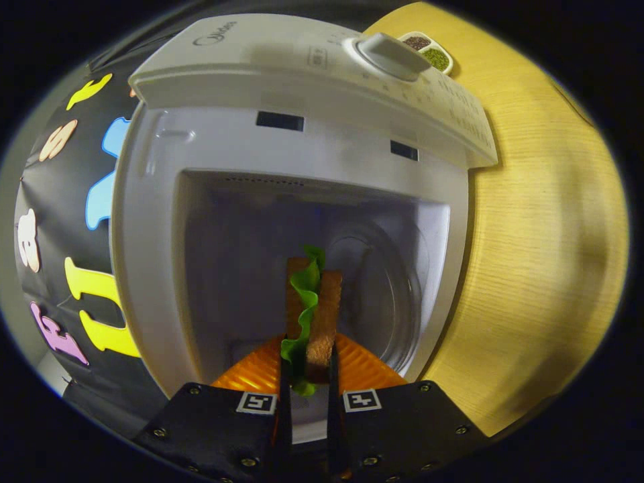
Is the distance from the camera to the sandwich seen at (312, 315) smaller than the distance from the camera to point (174, 225)?
Options: Yes | No
No
Is the distance from the camera to point (351, 110) smaller than the distance from the camera to point (412, 395)?
Options: No | Yes
No
What's the distance to point (294, 119) from the camera position?
Options: 1.7 inches | 3.4 inches
3.4 inches
Measure the straight-line distance from the sandwich seen at (312, 315) to point (294, 119).
Options: 16.9 inches | 4.6 inches | 8.8 inches
4.6 inches
How distant is point (276, 393) from point (262, 174)?
Options: 4.3 inches | 2.1 inches
4.3 inches
In this photo, does point (262, 174) lie less than 9 inches from the point the shot was taken from?
Options: Yes | No
Yes
Point (278, 390) and point (174, 225): distance?
Options: 3.7 inches | 2.0 inches | 6.9 inches | 1.0 inches
3.7 inches
Estimate depth: point (278, 390).
Options: 2.8 inches | 1.8 inches
2.8 inches
